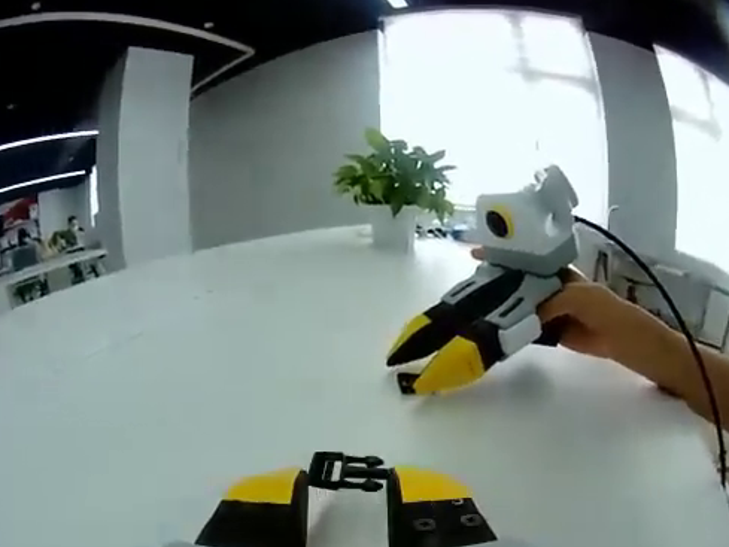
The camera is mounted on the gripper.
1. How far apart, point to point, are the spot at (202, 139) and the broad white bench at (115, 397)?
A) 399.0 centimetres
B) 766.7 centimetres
A
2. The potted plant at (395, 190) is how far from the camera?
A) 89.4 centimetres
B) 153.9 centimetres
A
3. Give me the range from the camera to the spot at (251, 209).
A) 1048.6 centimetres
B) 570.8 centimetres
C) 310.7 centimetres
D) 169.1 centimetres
C
